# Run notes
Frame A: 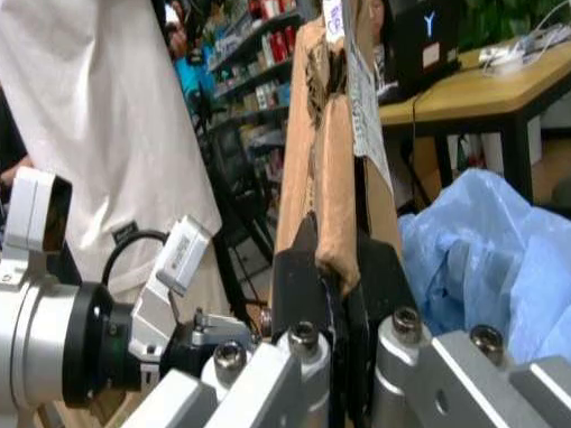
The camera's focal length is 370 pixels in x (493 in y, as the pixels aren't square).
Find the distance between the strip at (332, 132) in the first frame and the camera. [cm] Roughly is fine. About 13 cm
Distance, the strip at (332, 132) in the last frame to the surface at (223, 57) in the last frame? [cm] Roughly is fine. About 382 cm
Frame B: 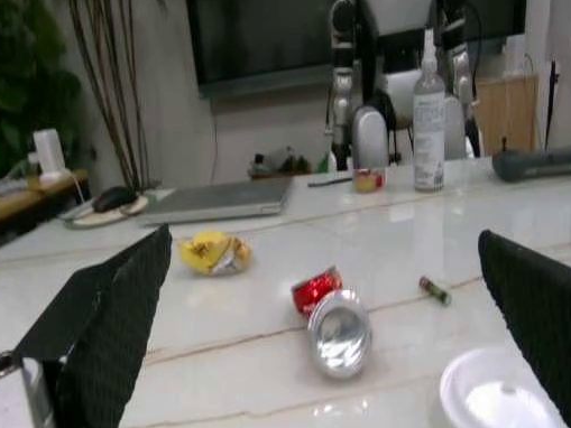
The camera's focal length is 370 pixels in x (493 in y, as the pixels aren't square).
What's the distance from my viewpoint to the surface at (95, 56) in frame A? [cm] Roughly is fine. About 66 cm
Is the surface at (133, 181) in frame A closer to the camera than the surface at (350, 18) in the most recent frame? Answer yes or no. Yes
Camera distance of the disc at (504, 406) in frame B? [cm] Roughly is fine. About 26 cm
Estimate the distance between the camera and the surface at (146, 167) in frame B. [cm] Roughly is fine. About 270 cm
